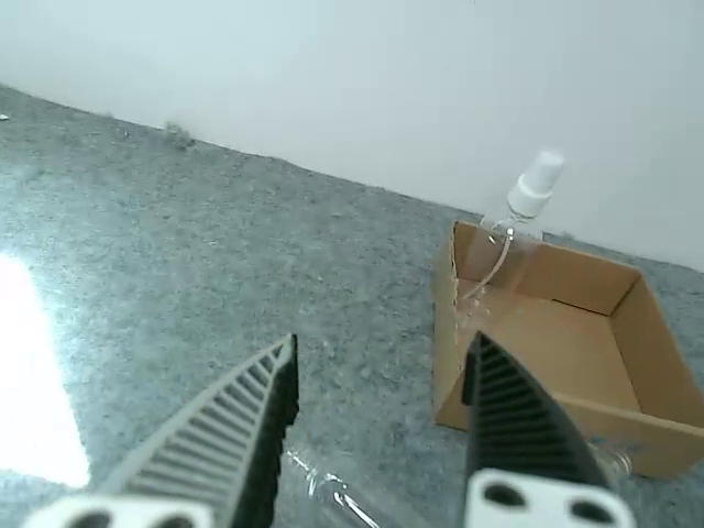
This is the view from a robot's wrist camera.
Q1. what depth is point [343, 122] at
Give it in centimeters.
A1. 50.8 centimeters

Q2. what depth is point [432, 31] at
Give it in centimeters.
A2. 43.4 centimeters

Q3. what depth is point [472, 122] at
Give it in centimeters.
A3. 48.1 centimeters

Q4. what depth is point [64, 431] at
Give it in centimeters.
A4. 26.0 centimeters

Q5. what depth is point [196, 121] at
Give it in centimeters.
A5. 54.6 centimeters

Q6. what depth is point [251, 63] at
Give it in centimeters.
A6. 49.3 centimeters

